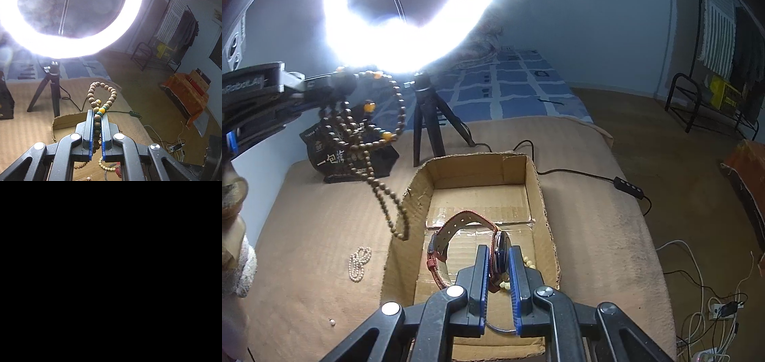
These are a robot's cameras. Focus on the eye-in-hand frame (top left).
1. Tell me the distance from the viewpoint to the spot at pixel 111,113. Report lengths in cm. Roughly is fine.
Around 45 centimeters.
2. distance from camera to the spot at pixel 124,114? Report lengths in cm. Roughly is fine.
Roughly 48 centimeters.
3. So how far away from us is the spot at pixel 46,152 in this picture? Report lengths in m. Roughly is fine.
Somewhere near 0.06 meters.
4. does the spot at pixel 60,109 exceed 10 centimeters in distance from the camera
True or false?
True
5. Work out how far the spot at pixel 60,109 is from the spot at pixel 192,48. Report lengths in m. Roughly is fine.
Looks like 3.00 meters.
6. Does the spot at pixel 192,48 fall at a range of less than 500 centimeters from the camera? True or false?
True
